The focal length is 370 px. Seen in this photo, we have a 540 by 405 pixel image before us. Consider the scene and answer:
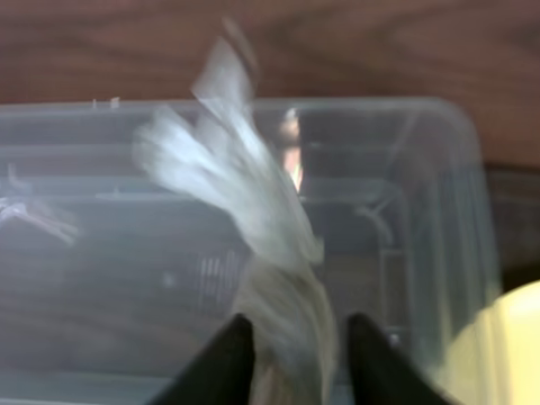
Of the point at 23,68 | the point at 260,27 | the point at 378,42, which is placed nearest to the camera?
the point at 378,42

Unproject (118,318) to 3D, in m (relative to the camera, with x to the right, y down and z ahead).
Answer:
(-0.096, 0.074, 0.239)

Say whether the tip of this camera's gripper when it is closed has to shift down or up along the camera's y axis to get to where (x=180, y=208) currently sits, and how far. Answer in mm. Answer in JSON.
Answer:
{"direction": "up", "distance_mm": 30}

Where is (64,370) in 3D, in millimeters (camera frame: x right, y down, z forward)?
(-127, 104, 234)

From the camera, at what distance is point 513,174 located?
0.227 meters

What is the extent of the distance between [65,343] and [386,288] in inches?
8.06

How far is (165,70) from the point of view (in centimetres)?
31.0

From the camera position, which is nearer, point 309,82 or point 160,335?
point 160,335

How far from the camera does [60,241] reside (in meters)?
0.265

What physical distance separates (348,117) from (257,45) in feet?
0.569

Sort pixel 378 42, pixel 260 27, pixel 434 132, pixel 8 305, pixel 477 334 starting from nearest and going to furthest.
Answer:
pixel 434 132
pixel 477 334
pixel 8 305
pixel 378 42
pixel 260 27

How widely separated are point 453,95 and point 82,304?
297mm

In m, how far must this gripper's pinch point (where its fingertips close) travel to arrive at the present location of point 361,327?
0.022

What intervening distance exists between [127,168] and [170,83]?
3.25 inches

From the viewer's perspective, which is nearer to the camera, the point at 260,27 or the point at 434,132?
the point at 434,132

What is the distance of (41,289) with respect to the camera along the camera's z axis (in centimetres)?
25.5

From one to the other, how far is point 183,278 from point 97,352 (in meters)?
0.069

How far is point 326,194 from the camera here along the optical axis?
244mm

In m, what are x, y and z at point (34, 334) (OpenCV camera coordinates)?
(-0.151, 0.085, 0.245)

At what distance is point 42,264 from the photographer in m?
0.261

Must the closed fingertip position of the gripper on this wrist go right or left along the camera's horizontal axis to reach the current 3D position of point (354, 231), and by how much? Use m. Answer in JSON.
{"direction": "right", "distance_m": 0.049}

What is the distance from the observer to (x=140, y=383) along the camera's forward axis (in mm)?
224

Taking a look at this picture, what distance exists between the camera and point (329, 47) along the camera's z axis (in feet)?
0.959

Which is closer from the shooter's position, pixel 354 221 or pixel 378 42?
pixel 354 221

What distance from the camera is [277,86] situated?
0.942ft

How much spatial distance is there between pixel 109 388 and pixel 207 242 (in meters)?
0.104

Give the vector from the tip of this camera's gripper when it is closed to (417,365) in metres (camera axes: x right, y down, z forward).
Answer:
(0.078, 0.058, 0.105)
